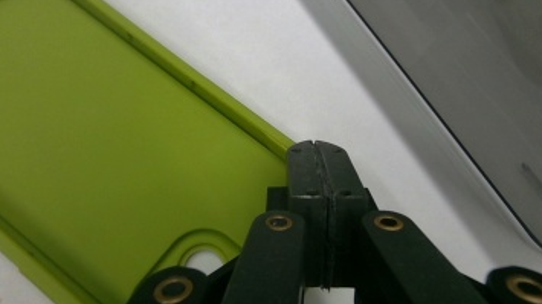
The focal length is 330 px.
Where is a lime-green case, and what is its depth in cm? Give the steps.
Position in the image: (124, 162)
Endpoints: (1, 249), (155, 41)
Size in pixels = √((155 - 1)² + (249 - 41)²) = 259 px
Actual size ≈ 7.8 cm
Depth = focal length · actual size / size in pixels = 330 · 7.8 / 259 = 9.9 cm
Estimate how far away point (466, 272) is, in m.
0.115
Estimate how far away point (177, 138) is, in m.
0.113
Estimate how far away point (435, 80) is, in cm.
14.0
